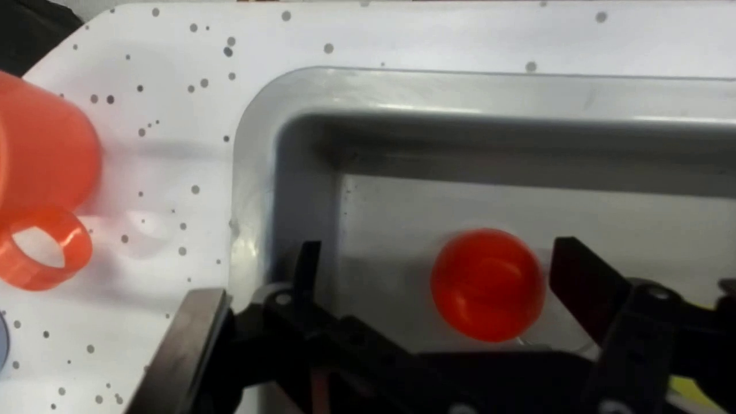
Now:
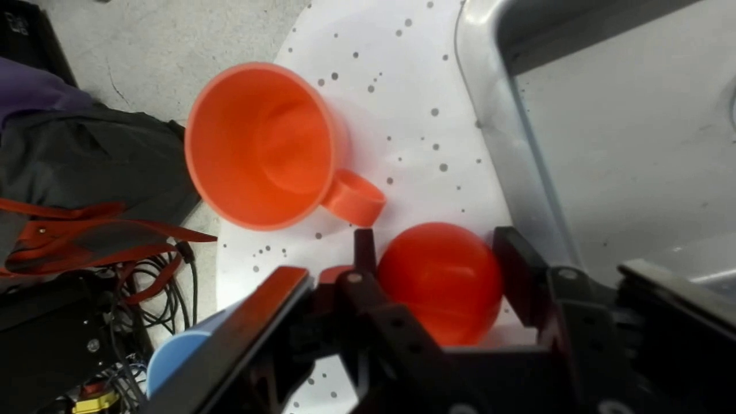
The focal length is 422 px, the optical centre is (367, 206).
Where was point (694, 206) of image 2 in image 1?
hidden
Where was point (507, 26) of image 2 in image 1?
[312, 134]
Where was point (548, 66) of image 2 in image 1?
[371, 183]
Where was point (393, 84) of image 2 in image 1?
[166, 139]
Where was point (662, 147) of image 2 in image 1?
hidden
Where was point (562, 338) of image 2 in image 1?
on the gripper
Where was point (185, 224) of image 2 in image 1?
hidden
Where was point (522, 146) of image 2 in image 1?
[259, 269]
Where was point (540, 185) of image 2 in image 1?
hidden
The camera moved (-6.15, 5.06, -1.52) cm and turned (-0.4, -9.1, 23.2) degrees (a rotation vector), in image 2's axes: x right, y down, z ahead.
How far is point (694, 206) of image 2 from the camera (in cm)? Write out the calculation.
Same point in image 1: hidden, so can't triangulate
Depth by eye ≈ 19.6 cm
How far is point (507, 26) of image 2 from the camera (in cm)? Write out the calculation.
Same point in image 1: (312, 134)
Lens distortion: small
Corrected for the turn = (312, 134) rotated by (0.4, 9.1, -23.2) degrees = (353, 146)
Shift in x = 353 - 507 = -154 px
Pixels from centre = 353 - 367 = -14 px
Depth = (focal length · move right - pixels from centre · move ahead) / shift = (422 · (-6.15) - (-14) · (-1.52)) / (-154) = (-2595.3 - 21.28) / (-154) = -2616.58 / (-154) = 17.0 cm
